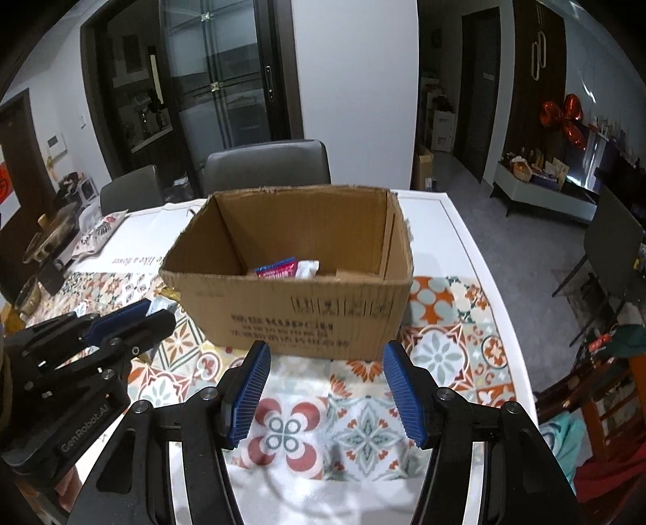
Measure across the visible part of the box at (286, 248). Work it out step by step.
Real size ≈ 19.5 cm
Endpoints: (283, 353), (289, 187)
Apparent size = sqrt((289 - 283)^2 + (353 - 187)^2) = 166 px
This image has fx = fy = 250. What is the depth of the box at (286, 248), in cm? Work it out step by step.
Distance from the camera = focal length * real size / apparent size = 250 * 19.5 / 166 = 29.4 cm
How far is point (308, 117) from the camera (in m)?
1.077
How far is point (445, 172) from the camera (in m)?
2.340
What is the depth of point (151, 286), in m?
0.398
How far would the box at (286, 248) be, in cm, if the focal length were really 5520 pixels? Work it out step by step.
Distance from the camera = focal length * real size / apparent size = 5520 * 19.5 / 166 = 648.4 cm
